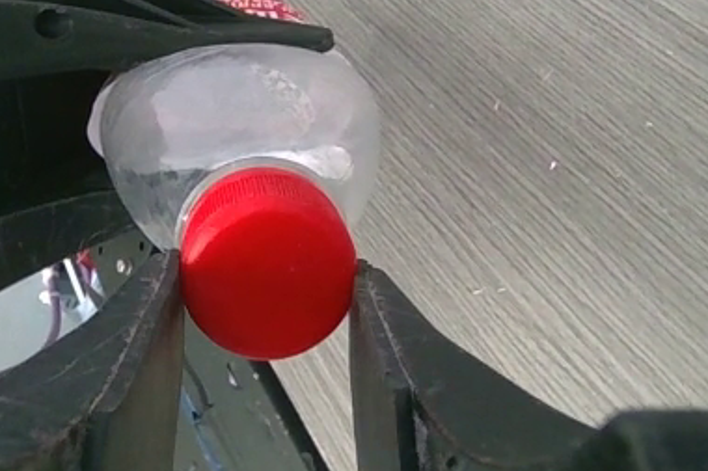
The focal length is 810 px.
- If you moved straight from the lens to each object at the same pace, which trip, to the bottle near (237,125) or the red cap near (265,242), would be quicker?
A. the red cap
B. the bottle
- A
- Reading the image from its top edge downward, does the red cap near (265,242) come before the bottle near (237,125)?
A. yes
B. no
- B
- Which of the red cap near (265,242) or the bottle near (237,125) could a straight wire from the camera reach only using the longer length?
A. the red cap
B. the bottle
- B
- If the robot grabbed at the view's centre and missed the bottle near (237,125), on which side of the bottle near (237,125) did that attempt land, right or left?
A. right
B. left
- A
